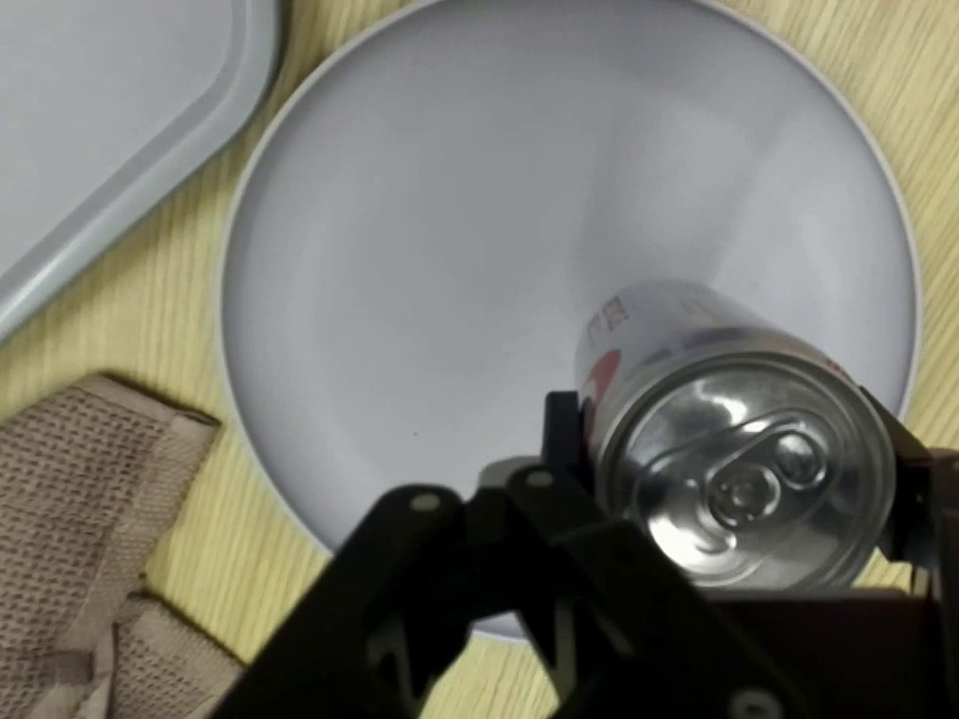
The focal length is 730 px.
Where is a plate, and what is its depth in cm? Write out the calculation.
Pixel: (532, 153)
Edge pixels: (220, 314), (880, 154)
Span in pixels = √((880 − 220)² + (314 − 154)²) = 679 px
Actual span ≈ 24.9 cm
Depth = focal length × actual span / span in pixels = 730 × 24.9 / 679 = 26.8 cm
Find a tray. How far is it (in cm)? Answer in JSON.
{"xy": [93, 93], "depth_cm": 25.9}
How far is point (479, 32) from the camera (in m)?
0.25
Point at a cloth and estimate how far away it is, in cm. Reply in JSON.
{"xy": [58, 495], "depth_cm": 28.6}
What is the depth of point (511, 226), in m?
0.28
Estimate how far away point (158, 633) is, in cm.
32.5
